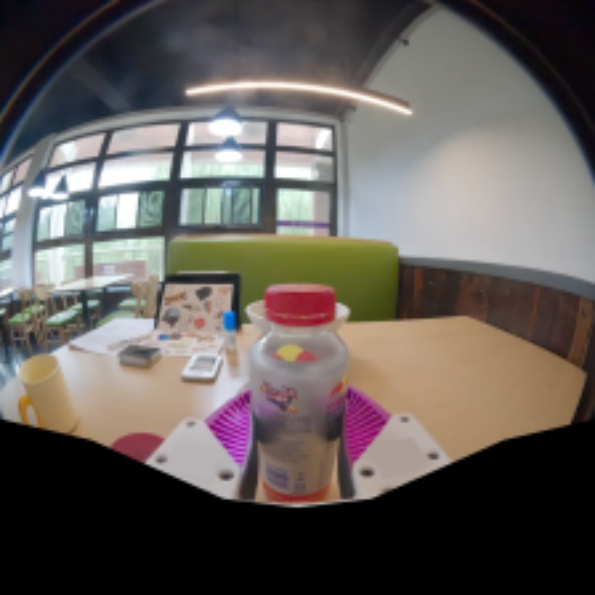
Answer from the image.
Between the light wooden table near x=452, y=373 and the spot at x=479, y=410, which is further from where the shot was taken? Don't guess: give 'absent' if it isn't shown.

light wooden table near x=452, y=373

